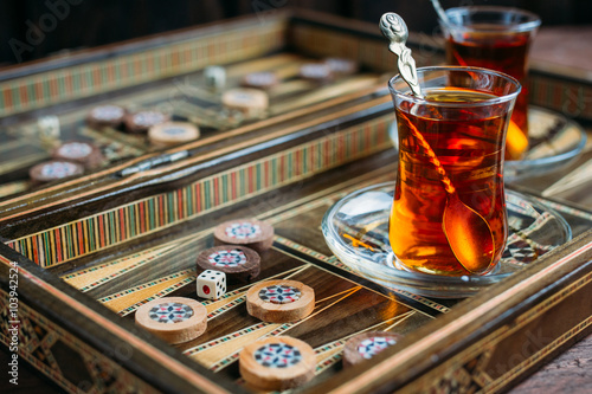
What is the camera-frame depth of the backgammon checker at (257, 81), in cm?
89.0
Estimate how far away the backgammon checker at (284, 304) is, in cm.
56.9
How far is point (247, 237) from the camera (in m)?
0.630
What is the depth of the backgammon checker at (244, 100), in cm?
84.1
